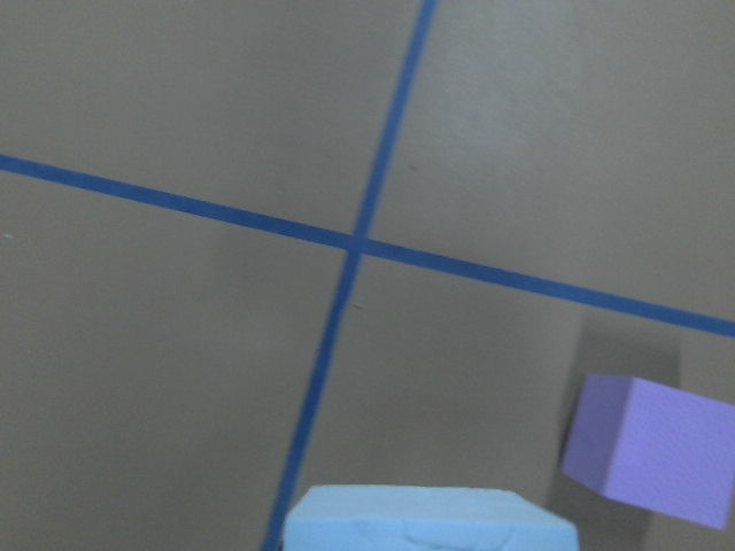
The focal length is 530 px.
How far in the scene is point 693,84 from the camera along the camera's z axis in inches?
13.35

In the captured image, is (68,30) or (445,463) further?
(68,30)

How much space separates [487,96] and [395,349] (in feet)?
0.556

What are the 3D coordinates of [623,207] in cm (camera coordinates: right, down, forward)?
(15.7, -4.1, 32.9)

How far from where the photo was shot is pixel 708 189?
33.1 centimetres

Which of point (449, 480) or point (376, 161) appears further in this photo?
point (376, 161)

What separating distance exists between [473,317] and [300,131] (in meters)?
0.157

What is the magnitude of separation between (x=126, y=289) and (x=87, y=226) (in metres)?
0.047

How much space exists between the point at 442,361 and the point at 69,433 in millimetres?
221

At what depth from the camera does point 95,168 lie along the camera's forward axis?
327 mm

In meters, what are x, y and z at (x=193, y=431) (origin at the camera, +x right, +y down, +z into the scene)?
(-0.102, 0.091, 0.308)

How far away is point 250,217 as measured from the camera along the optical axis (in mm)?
324

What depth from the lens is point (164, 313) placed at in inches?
12.45

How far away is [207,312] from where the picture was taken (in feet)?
1.039

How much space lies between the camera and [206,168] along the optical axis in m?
0.329

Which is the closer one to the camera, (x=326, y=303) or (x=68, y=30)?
(x=326, y=303)

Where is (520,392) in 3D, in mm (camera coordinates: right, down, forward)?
(89, 69, 312)

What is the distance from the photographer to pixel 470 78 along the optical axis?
338mm

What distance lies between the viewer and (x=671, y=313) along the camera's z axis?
319 millimetres

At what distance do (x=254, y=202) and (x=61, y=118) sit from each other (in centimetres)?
13.4

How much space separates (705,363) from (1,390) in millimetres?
416
